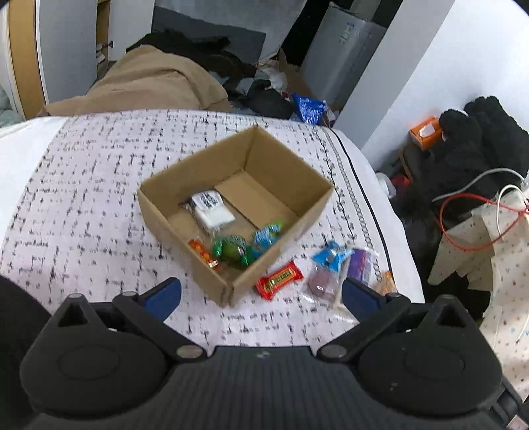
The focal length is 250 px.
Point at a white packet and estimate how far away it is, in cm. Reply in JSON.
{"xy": [212, 212], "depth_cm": 32.8}
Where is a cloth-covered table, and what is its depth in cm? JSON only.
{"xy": [83, 198], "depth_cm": 30.2}
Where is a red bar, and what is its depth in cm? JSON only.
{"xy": [279, 279], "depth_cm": 31.5}
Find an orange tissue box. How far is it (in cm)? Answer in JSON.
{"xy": [425, 134], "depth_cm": 77.8}
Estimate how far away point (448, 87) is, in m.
0.641
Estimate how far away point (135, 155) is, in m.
0.374
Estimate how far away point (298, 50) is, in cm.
161.7
